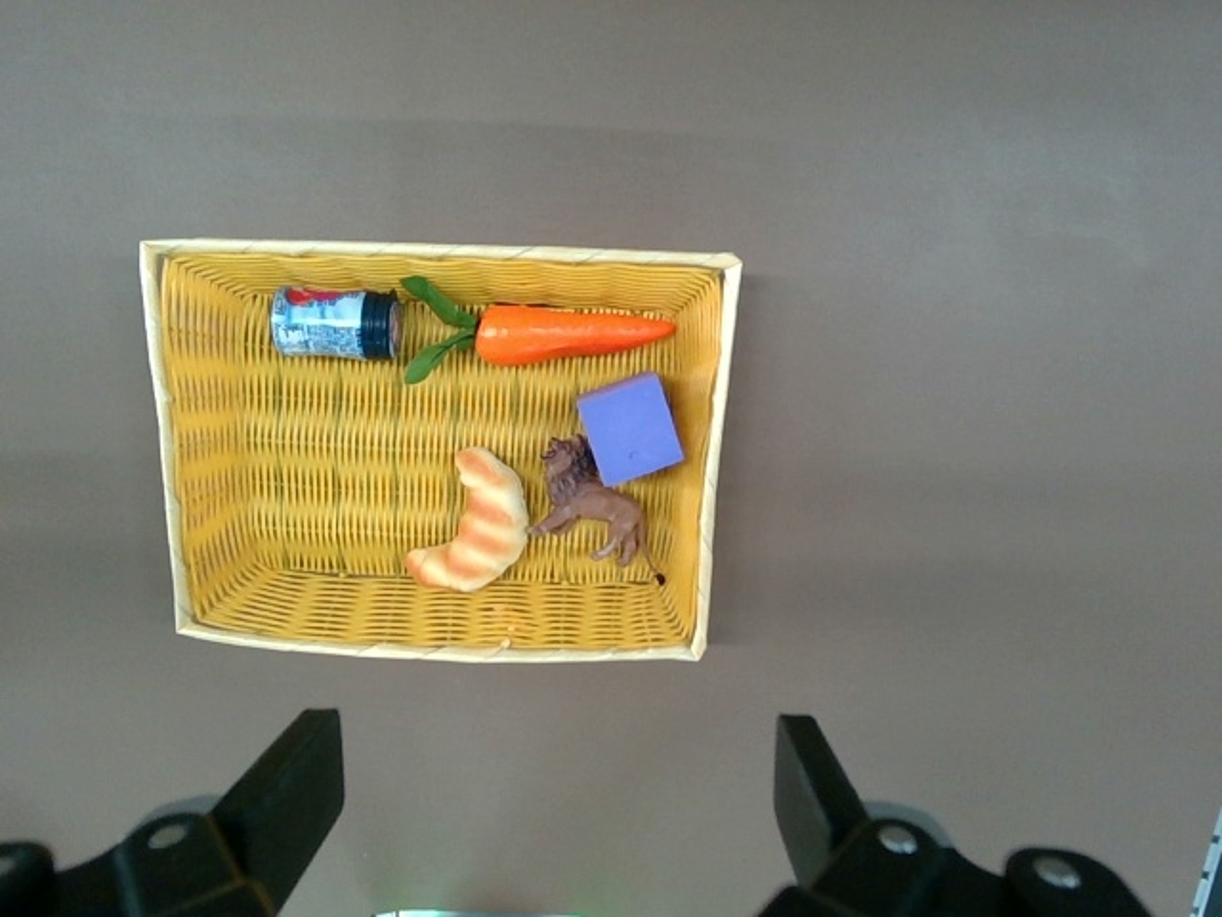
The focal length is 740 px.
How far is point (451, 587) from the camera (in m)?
0.562
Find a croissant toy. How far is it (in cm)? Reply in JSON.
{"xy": [474, 522], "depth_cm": 54.7}
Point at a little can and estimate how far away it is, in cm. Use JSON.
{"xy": [337, 325], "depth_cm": 49.8}
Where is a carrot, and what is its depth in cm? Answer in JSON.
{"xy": [571, 337], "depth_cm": 52.4}
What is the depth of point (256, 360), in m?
0.551
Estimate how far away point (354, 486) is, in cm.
57.4
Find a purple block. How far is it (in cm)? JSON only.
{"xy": [631, 428], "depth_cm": 50.8}
